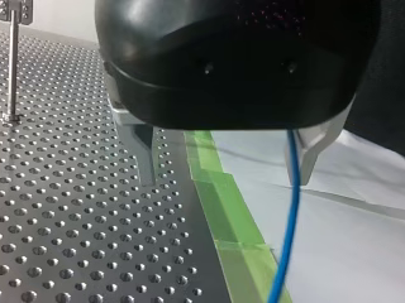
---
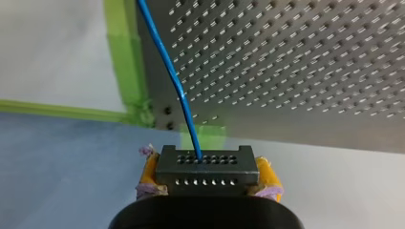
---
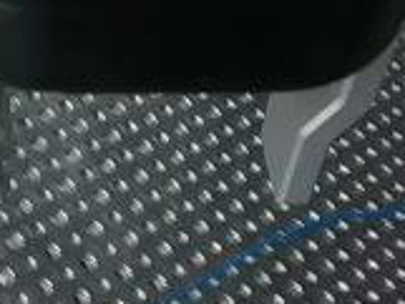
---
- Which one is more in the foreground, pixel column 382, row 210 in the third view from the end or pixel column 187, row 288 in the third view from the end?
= pixel column 187, row 288 in the third view from the end
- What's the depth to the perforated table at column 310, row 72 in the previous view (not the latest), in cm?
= 35.2
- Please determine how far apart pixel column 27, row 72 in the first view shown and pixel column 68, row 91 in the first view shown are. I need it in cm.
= 7.3
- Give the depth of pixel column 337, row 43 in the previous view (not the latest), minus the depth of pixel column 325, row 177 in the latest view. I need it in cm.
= -16.5
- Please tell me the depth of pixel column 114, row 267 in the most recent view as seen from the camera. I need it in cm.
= 39.8
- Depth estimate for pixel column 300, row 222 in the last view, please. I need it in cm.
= 46.5
